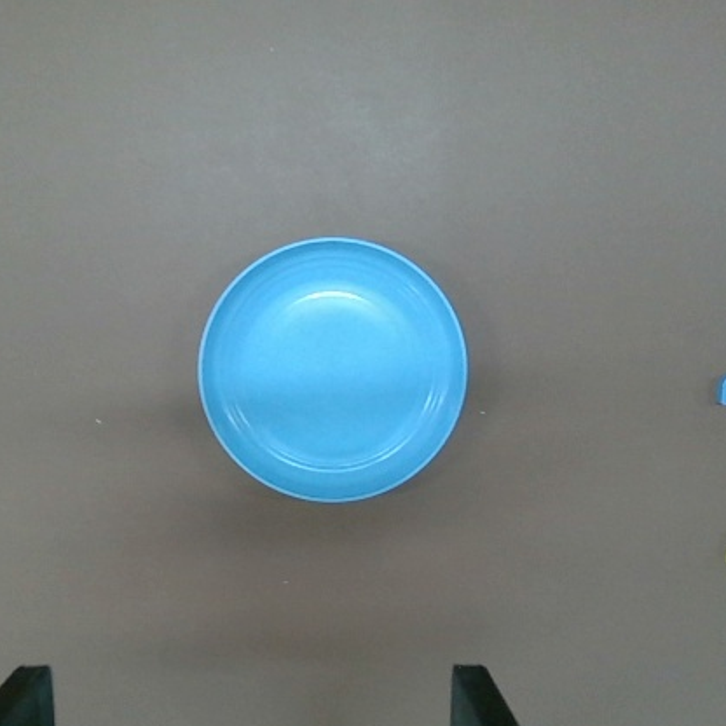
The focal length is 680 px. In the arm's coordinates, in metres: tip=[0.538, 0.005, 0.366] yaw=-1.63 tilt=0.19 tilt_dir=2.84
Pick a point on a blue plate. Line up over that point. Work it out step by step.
Blue plate: at (332, 355)
Spot straight below the gripper: (305, 375)
Error right in the picture ≈ 0.021 m
Error up in the picture ≈ 0.015 m
Picture right, in the arm's axes = (cos(yaw), sin(yaw)) = (cos(-1.63), sin(-1.63)) = (-0.059, -0.998)
Picture up, in the arm's axes = (-sin(yaw), cos(yaw)) = (0.998, -0.059)
Move = error right × picture right + error up × picture up = 0.021 × (-0.059, -0.998) + 0.015 × (0.998, -0.059) = (0.014, -0.022) m
Goal = tip + move = (0.538, 0.005) + (0.014, -0.022) = (0.552, -0.017) m
Distance to move = √(0.014² + (-0.022)²) = 0.026 m
Lined up before the move (within 0.02 m)? 0.026 ≥ 0.02, so no
